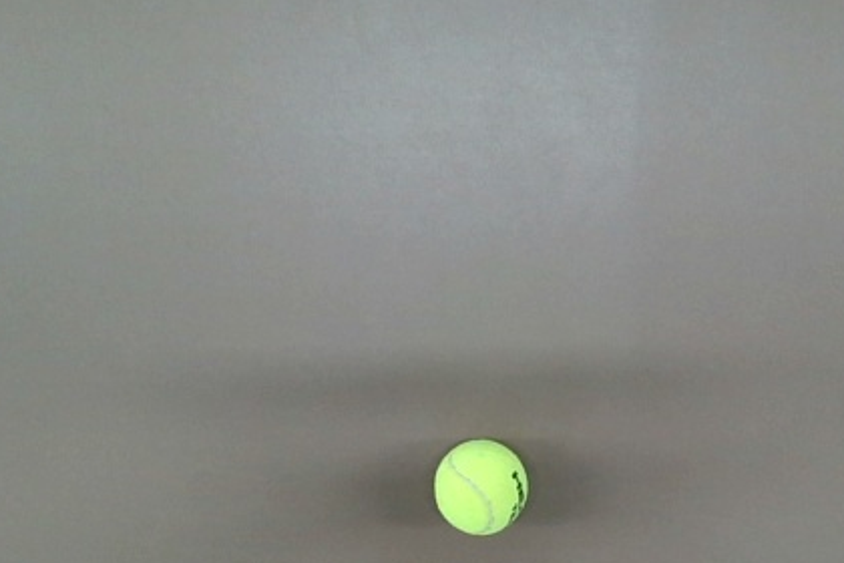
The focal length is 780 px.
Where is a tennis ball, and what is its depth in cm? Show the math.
Pixel: (481, 483)
Edges: (435, 486), (527, 486)
Size in pixels = 527 - 435 = 92 px
Actual size ≈ 6.4 cm
Distance from the camera = focal length * actual size / size in pixels = 780 * 6.4 / 92 = 54.3 cm
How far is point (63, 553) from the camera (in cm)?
58.5
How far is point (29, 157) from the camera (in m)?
0.533
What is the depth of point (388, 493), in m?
0.578
